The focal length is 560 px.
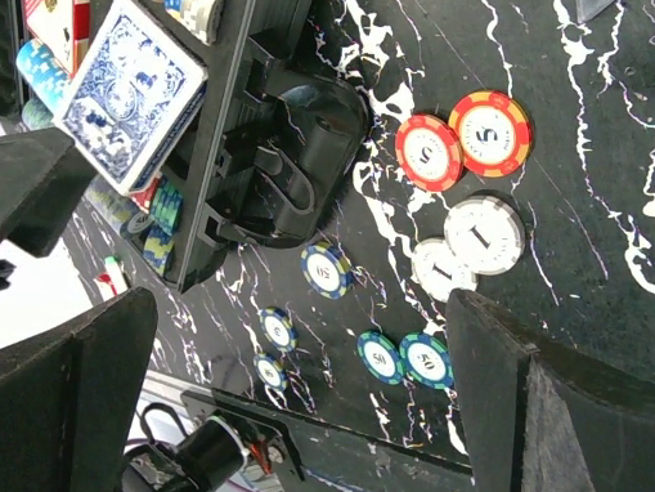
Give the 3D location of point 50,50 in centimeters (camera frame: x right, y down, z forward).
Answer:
(-18.7, -13.2, 37.2)

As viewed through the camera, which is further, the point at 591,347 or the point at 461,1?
the point at 591,347

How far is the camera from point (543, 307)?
0.275 m

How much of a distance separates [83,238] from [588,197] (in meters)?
0.604

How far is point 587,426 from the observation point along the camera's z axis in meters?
0.069

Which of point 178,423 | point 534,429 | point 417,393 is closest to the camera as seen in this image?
point 534,429

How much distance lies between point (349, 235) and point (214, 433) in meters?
0.337

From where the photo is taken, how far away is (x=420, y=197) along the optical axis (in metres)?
0.296

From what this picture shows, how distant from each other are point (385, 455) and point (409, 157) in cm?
25.9

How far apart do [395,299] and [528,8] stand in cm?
18.5

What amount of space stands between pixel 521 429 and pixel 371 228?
244mm

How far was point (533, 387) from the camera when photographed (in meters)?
0.086

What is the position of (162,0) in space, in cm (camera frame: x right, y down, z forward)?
(-8.0, -11.9, 26.7)

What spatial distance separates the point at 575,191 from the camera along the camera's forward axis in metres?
0.238

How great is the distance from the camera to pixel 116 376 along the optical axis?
121 millimetres

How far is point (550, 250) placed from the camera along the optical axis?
0.259 metres

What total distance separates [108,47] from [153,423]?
58.1cm

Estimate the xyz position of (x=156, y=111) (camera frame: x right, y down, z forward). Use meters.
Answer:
(-0.093, -0.073, 0.300)

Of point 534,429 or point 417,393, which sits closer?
point 534,429

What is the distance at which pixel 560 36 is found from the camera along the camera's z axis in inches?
8.40

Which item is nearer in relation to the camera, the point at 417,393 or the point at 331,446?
the point at 417,393

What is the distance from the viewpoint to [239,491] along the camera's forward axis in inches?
27.50

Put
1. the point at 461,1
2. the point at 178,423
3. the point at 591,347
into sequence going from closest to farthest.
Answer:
the point at 461,1 < the point at 591,347 < the point at 178,423
